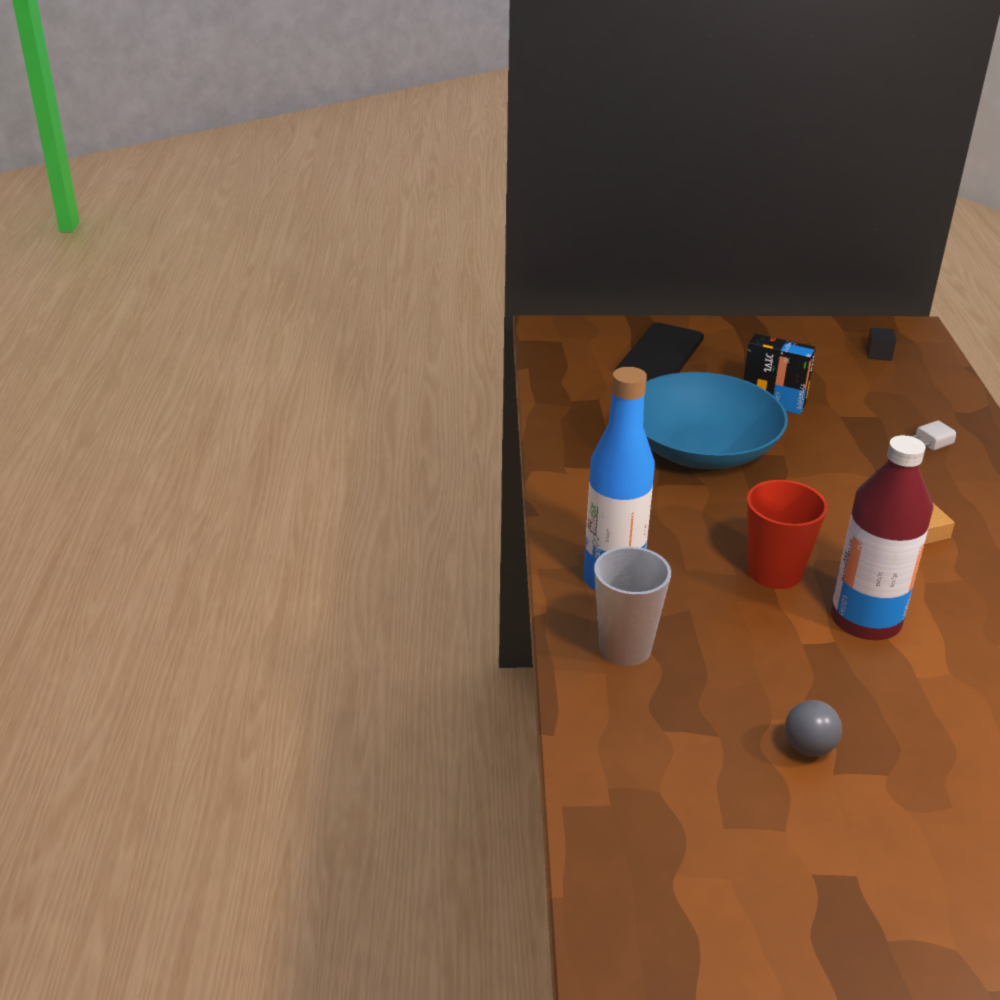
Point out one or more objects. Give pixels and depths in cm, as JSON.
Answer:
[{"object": "bottle", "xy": [620, 475], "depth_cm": 114.5}, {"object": "block", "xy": [881, 344], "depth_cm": 161.3}]

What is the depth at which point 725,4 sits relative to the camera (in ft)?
5.060

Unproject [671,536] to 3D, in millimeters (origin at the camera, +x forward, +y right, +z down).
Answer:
(1306, 180, 38)

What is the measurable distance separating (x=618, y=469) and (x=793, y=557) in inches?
8.05

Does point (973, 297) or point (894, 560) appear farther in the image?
point (973, 297)

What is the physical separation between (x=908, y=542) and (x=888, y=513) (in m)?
0.036

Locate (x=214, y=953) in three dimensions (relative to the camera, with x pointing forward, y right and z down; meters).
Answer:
(1.703, -0.390, 0.620)

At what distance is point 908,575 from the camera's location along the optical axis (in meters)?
1.137

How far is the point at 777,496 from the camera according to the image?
1.245 m

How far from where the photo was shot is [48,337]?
123.91 inches

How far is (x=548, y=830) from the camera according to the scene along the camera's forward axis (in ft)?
3.235

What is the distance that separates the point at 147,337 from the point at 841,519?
225.4cm

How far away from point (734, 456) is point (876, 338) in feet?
1.258

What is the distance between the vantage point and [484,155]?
4.259m

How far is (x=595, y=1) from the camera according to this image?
153.7 centimetres

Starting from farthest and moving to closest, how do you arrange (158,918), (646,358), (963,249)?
(963,249) > (158,918) > (646,358)

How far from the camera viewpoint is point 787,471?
1.409 meters

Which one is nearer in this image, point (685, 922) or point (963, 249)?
point (685, 922)
